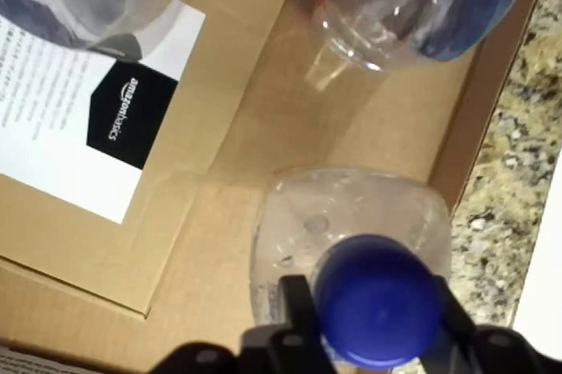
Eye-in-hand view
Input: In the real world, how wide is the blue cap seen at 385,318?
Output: roughly 3.3 cm
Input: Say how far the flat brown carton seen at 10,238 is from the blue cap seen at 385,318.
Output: roughly 28.2 cm
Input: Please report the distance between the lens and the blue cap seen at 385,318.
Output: roughly 14.8 cm
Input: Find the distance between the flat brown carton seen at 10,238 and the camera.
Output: roughly 35.8 cm
